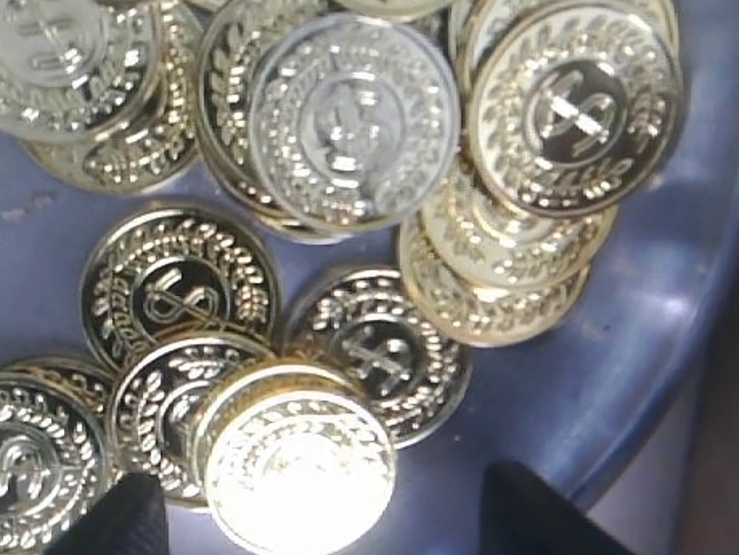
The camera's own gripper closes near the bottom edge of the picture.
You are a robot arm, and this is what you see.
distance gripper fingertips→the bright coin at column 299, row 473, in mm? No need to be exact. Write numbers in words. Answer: twenty millimetres
